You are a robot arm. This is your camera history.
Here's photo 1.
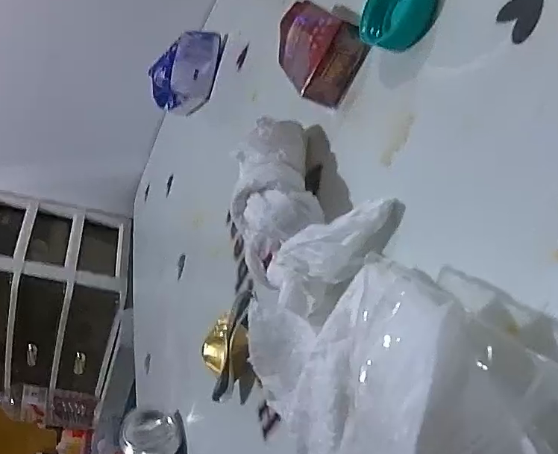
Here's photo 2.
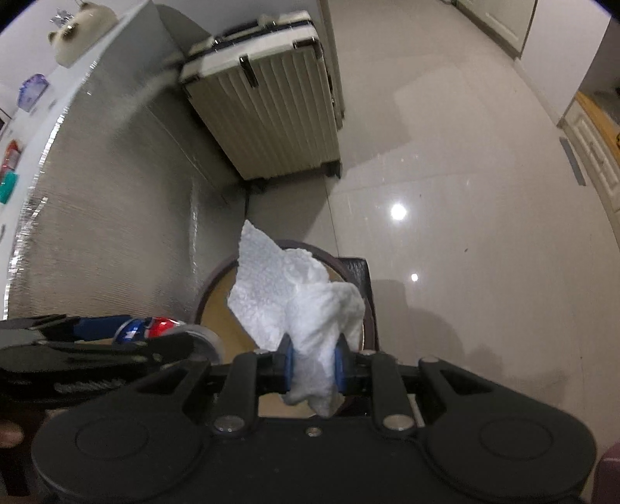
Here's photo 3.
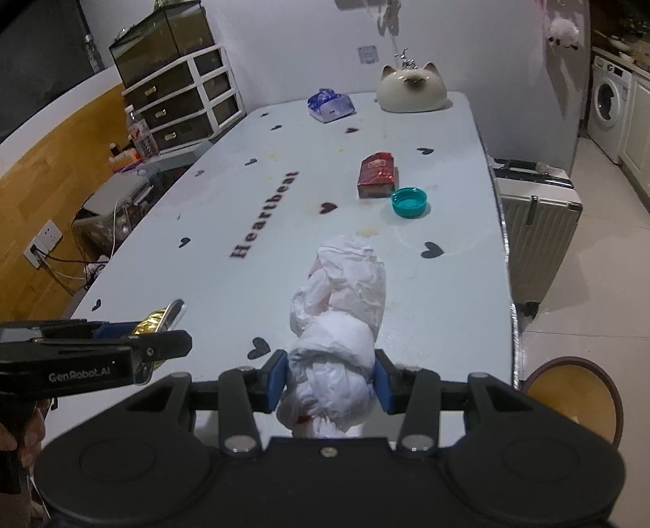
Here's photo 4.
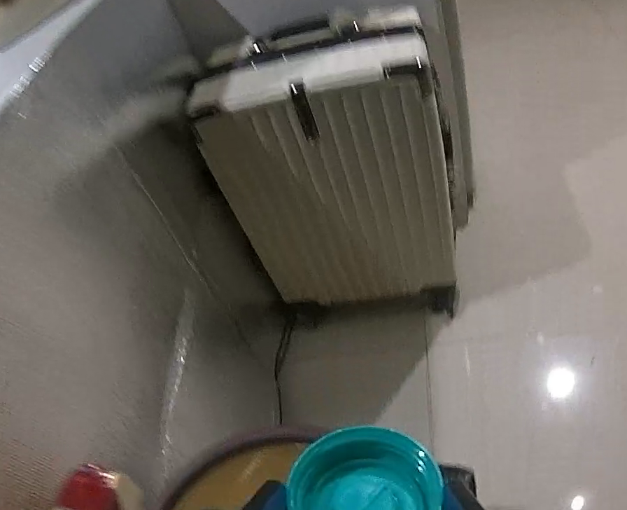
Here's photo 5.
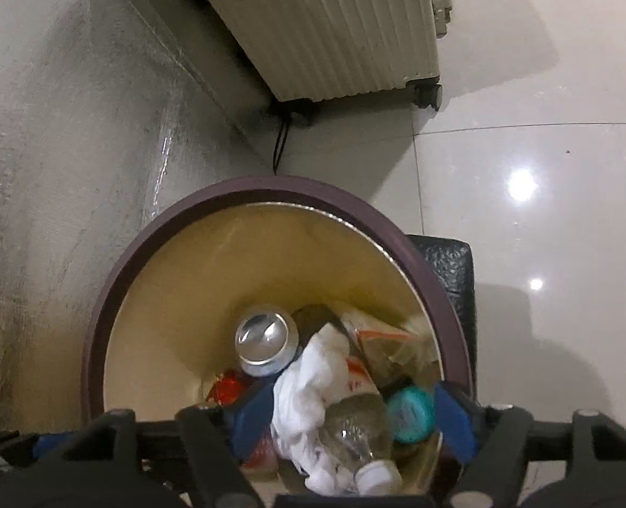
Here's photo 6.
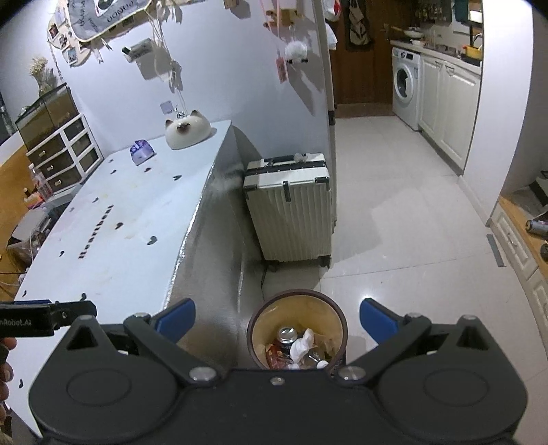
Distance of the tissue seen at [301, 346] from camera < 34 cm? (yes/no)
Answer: No.
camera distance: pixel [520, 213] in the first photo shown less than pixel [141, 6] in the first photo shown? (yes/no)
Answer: Yes.
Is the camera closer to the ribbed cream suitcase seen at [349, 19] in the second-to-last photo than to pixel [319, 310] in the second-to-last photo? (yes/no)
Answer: No.
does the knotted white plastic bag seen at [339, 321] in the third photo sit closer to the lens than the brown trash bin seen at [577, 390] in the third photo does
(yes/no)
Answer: Yes.
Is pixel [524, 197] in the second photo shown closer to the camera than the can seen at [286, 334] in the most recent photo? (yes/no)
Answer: No.
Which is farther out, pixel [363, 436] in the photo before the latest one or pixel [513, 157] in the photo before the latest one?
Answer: Pixel [513, 157] in the photo before the latest one.
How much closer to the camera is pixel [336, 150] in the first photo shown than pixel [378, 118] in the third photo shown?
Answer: 30.9 cm.
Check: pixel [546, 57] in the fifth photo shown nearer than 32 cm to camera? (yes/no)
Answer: No.
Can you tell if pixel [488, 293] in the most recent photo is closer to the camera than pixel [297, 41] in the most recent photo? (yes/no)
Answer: No.
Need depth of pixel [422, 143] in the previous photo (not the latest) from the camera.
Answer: 76.2 cm.
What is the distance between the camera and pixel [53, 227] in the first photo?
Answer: 96.4 cm.
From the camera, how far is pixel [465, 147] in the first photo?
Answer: 22.0 cm.
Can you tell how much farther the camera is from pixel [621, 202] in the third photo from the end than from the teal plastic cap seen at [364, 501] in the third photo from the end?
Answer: 91.5 cm.
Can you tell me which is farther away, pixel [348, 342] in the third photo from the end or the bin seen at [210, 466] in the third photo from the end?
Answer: Pixel [348, 342] in the third photo from the end.
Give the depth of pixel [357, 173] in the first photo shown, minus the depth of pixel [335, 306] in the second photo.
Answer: 16.8 cm.
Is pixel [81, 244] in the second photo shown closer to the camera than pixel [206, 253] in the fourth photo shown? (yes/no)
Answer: Yes.
